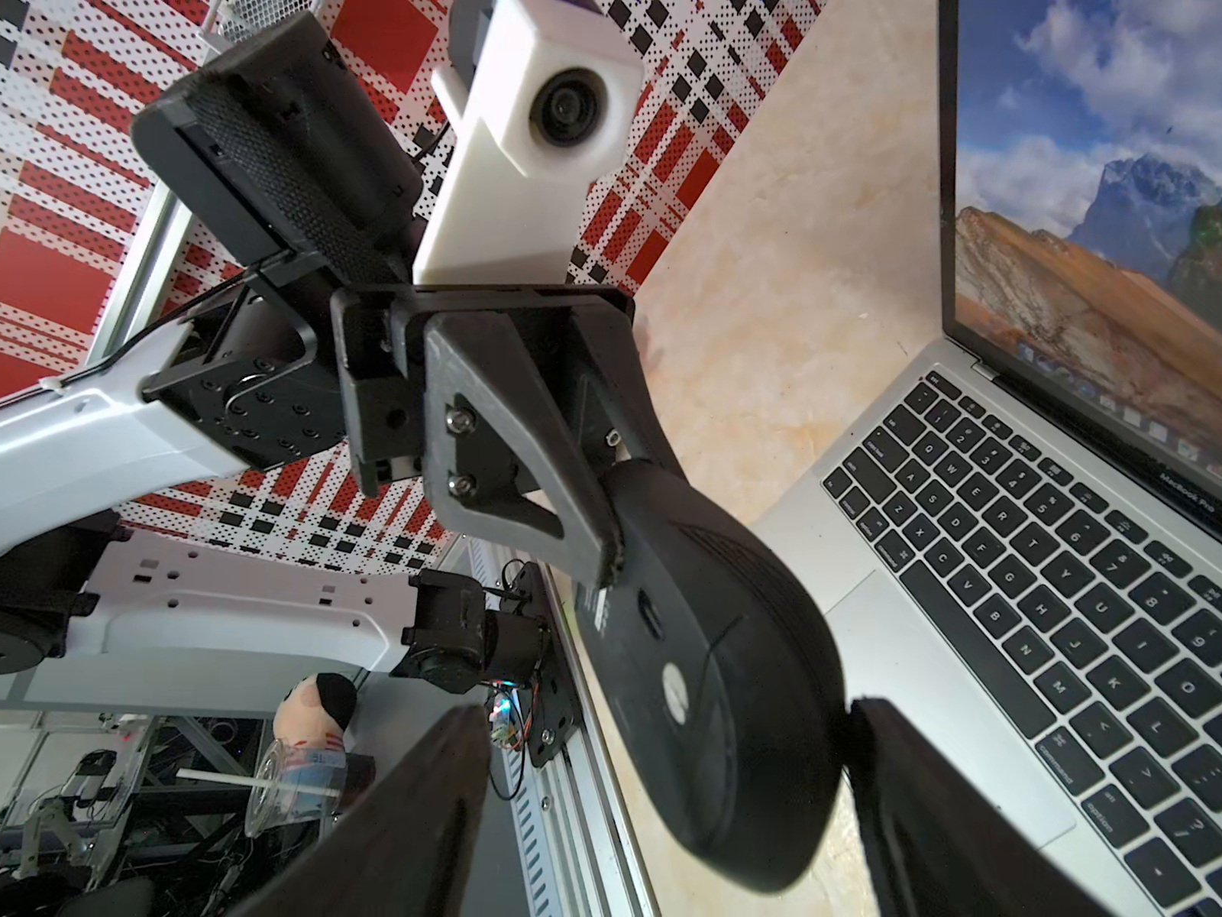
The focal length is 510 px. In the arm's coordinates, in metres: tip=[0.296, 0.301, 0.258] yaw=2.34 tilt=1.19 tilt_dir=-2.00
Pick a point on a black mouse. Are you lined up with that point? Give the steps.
Black mouse: at (716, 675)
Going straight down, the gripper lands at: (682, 746)
Offset right in the image ≈ 0.015 m
Offset up in the image ≈ 0.009 m
Image right, in the arm's axes = (cos(yaw), sin(yaw)) = (cos(2.34), sin(2.34)) = (-0.696, 0.718)
Image up, in the arm's axes = (-sin(yaw), cos(yaw)) = (-0.718, -0.696)
Move = offset right * image right + offset up * image up = 0.015 * (-0.696, 0.718) + 0.009 * (-0.718, -0.696) = (-0.017, 0.005) m
Target = tip + move = (0.296, 0.301) + (-0.017, 0.005) = (0.279, 0.306) m
Distance to move = sqrt((-0.017)^2 + 0.005^2) = 0.018 m
Lined up (within 0.02 m)? 0.018 < 0.02, so yes
